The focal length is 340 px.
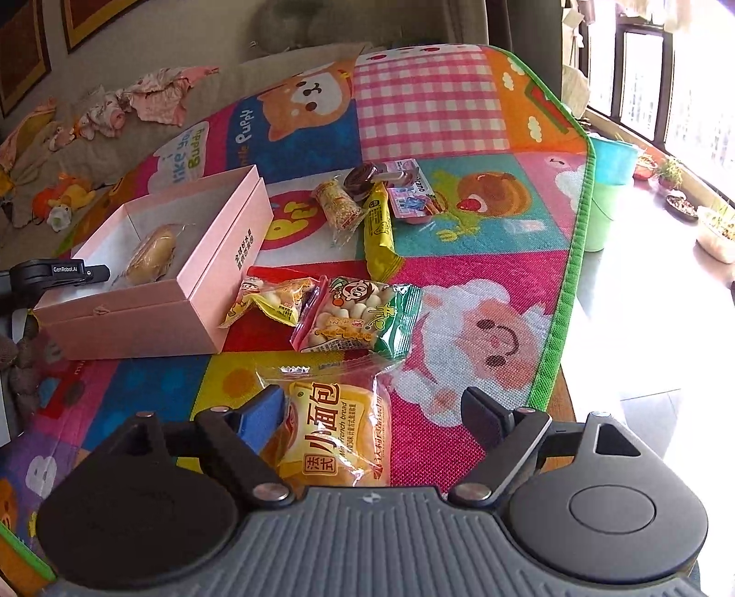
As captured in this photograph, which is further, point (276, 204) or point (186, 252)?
point (276, 204)

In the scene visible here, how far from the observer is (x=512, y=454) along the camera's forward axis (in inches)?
2.72

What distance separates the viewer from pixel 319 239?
32.4cm

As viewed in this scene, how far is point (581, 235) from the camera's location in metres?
0.280

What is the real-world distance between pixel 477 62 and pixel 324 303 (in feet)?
1.416

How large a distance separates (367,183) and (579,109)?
1.297m

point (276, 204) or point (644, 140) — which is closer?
point (276, 204)

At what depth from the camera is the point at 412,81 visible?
0.396 metres

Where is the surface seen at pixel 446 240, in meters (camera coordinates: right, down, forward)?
(0.066, -0.062, 0.298)

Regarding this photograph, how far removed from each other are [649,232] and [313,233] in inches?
62.92

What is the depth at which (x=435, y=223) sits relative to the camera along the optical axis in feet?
1.057

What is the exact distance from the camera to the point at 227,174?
31.8 centimetres

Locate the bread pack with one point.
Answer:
(337, 436)

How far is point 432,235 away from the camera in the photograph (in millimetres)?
307

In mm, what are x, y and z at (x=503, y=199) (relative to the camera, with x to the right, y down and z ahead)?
(140, -118, 334)

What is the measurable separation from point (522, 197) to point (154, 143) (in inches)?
52.03

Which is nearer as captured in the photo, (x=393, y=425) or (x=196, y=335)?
(x=393, y=425)

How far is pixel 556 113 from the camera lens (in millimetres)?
378
